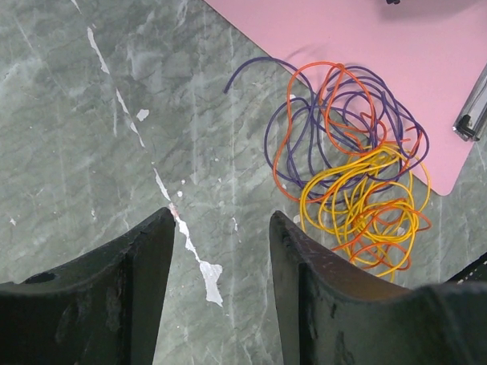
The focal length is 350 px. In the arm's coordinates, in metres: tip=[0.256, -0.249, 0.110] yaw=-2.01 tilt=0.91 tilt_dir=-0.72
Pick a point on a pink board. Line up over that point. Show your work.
Pink board: at (426, 39)
Where the gripper would land: (178, 194)
Offset right in the image: about 0.217 m
Offset up in the image: about 0.134 m
Image right, in the arm's axes = (cos(yaw), sin(yaw)) = (cos(-2.01), sin(-2.01)) = (-0.425, -0.905)
Image up, in the arm's axes = (-sin(yaw), cos(yaw)) = (0.905, -0.425)
Move = offset right * image right + offset up * image up = 0.217 * (-0.425, -0.905) + 0.134 * (0.905, -0.425) = (0.029, -0.253) m
Target = tip + move = (0.256, -0.249) + (0.029, -0.253) = (0.285, -0.502) m
Length of the move = sqrt(0.029^2 + (-0.253)^2) = 0.255 m
Already lined up (within 0.02 m)? 0.255 >= 0.02, so no
